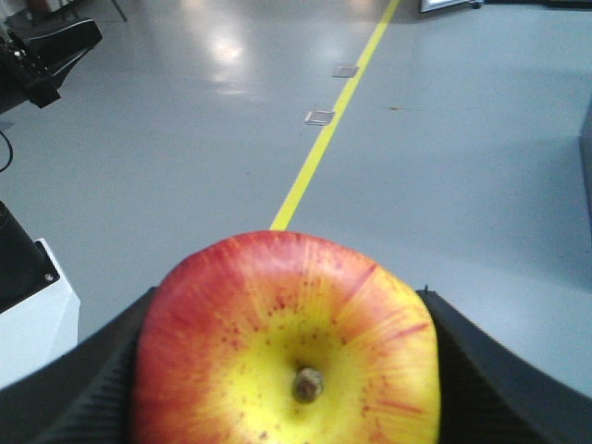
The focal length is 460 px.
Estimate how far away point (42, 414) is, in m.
0.071
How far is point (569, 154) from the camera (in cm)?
174.9
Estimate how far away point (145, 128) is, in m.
2.284
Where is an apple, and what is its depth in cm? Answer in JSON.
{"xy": [280, 338], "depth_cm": 9.4}
